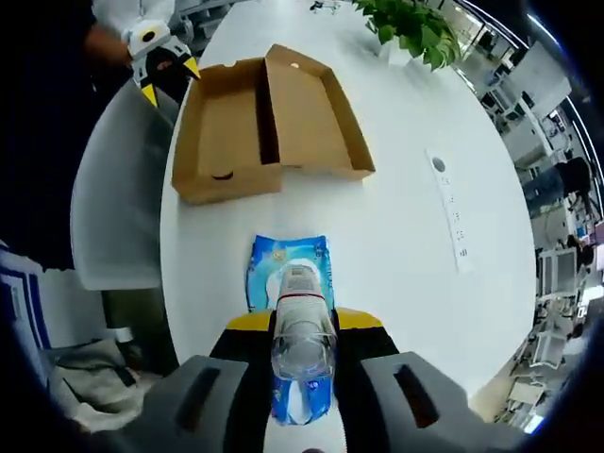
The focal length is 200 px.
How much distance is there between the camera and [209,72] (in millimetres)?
299

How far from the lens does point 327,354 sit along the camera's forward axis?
0.075 meters

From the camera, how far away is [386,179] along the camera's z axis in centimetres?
34.9

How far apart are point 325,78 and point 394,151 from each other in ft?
0.775

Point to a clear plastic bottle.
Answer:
[302, 344]

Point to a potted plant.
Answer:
(411, 28)

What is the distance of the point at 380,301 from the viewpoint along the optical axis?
0.295m

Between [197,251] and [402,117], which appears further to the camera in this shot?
[402,117]

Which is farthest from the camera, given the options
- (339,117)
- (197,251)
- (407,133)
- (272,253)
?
(407,133)

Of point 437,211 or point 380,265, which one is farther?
point 437,211

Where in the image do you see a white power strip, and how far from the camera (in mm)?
(451, 212), 347 mm

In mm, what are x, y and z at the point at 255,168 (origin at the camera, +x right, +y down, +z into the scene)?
(-59, -68, 236)

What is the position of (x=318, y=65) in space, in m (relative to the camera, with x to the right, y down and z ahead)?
(0.036, -0.365, 0.353)

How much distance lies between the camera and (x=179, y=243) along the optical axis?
292mm

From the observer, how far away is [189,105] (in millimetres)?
275

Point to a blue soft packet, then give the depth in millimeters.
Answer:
(263, 267), 263 millimeters

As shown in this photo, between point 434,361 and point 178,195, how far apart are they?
23.93 inches

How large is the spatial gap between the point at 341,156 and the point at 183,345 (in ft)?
1.428

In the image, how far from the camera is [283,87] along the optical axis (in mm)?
298

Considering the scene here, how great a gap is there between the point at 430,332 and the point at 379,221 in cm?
24.9

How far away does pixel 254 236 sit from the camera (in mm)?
306
